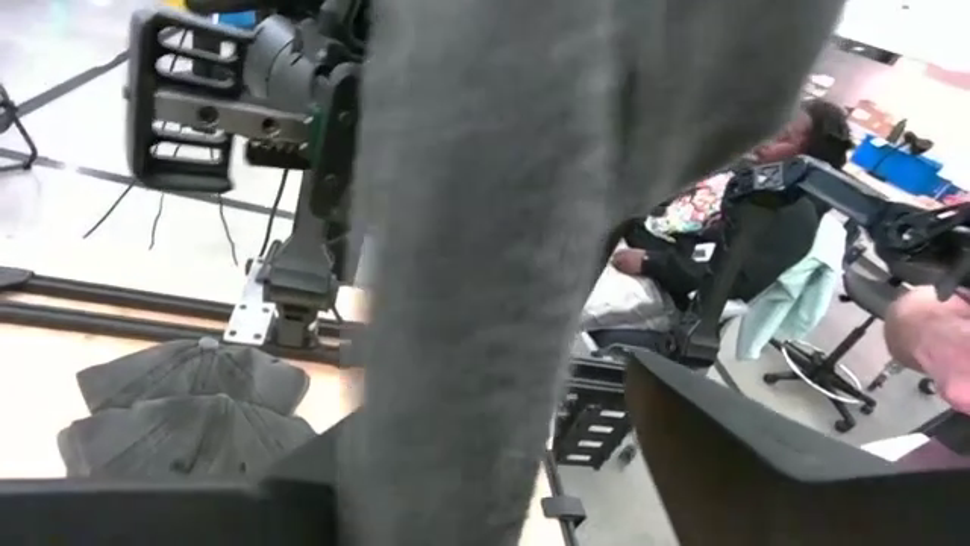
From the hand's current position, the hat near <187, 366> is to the left.
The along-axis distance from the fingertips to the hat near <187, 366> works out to 0.285m.
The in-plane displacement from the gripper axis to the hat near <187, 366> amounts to 0.281m to the left and 0.167m down.
